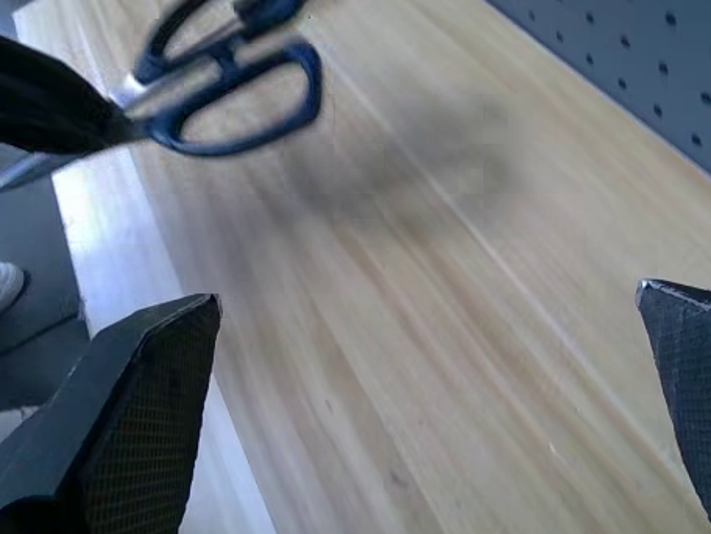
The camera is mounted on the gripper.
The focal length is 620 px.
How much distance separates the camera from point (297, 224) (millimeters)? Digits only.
318

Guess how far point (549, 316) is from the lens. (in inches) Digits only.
10.0

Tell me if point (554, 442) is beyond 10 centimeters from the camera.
yes

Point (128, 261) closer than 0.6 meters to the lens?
yes

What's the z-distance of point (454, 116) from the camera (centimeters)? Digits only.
32.4

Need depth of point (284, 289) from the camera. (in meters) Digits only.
0.300

